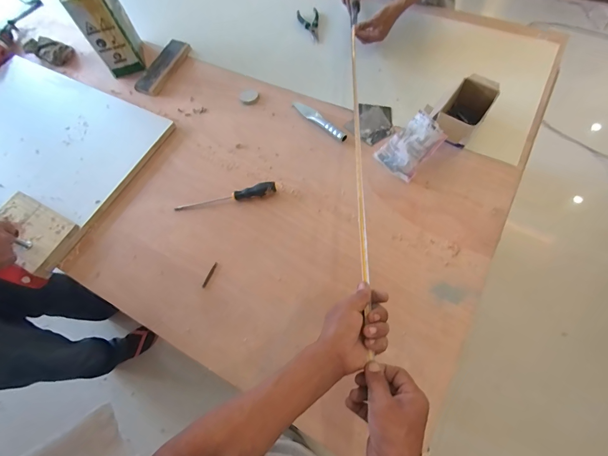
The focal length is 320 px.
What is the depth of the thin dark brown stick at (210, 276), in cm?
70.2
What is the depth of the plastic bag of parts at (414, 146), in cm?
73.8
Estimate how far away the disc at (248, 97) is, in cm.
91.2
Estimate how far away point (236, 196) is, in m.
0.751
